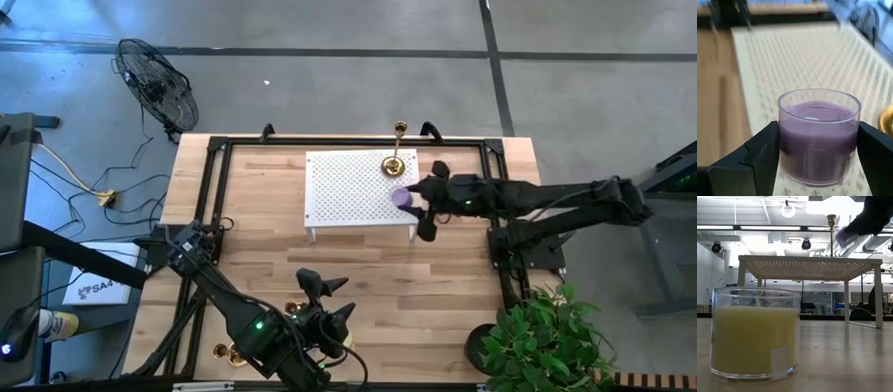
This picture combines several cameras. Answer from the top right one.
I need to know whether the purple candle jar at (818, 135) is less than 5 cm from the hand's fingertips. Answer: Yes
